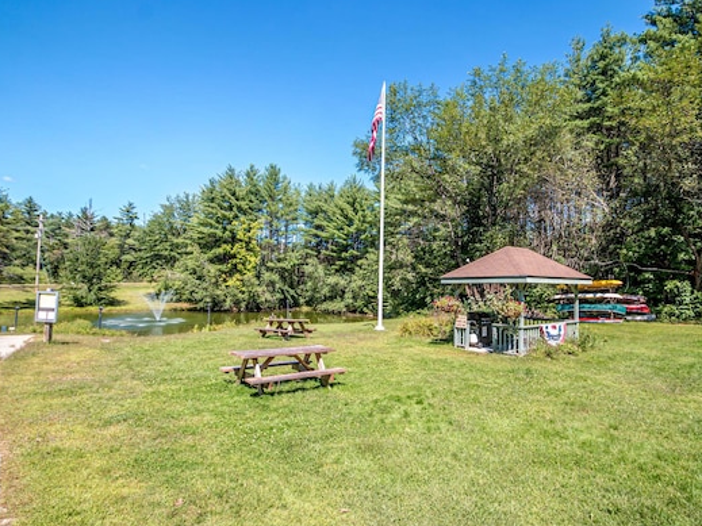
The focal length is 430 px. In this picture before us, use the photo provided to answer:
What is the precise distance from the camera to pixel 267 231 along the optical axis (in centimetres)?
4137

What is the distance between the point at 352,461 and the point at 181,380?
440 cm

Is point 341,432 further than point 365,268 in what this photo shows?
No

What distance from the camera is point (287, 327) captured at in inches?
536

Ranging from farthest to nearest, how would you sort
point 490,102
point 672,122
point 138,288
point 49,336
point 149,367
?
point 138,288, point 490,102, point 672,122, point 49,336, point 149,367

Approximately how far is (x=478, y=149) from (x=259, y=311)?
24480 millimetres

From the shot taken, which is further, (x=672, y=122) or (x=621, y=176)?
(x=621, y=176)

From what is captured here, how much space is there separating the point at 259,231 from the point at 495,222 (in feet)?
79.2

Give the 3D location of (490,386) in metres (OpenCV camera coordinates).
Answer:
(2.45, 2.15, 7.45)

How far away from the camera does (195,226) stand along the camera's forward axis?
39.2 m

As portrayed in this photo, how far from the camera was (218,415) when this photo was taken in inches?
230

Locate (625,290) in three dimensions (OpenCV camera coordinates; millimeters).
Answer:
(14796, 1448, 22380)

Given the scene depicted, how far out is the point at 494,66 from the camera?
21.3 metres

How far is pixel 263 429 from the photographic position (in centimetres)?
535

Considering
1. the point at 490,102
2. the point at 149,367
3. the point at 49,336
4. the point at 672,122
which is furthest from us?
the point at 490,102

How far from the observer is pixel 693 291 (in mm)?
18726

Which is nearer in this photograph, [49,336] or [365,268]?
[49,336]

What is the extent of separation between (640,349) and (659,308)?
10.9 m

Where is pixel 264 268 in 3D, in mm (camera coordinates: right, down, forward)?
(-7532, 444, 38566)

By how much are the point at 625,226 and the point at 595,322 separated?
7.31m

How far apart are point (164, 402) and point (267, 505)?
3.43 meters

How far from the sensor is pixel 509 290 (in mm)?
15990

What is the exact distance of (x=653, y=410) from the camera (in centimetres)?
606
